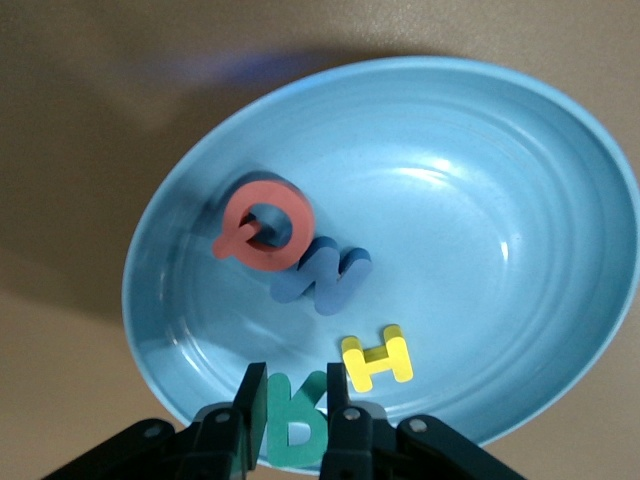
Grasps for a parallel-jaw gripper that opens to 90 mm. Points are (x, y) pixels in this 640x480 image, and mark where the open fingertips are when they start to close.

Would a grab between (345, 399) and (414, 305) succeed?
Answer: Yes

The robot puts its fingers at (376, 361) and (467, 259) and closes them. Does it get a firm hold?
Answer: No

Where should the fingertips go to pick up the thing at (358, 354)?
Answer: [[324, 369], [429, 342]]

